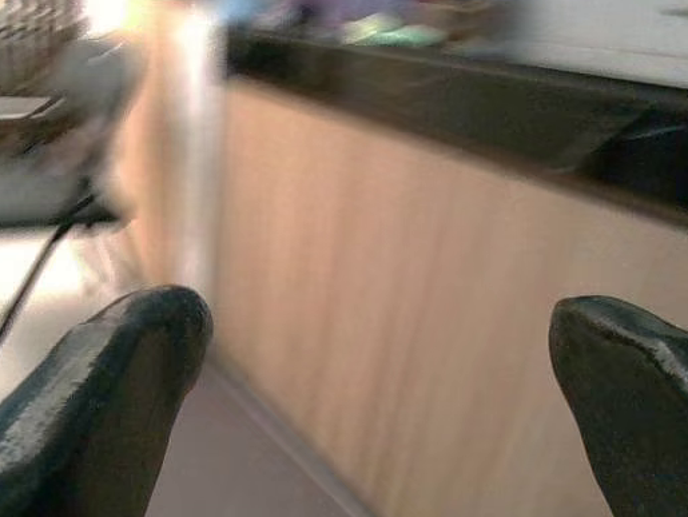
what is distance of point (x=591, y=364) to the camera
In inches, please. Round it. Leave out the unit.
3
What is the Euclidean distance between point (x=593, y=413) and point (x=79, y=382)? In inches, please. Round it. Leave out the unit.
3
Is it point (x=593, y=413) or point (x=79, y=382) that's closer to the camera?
point (x=79, y=382)
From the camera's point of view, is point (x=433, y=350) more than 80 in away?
no
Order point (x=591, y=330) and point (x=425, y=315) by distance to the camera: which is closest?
point (x=591, y=330)
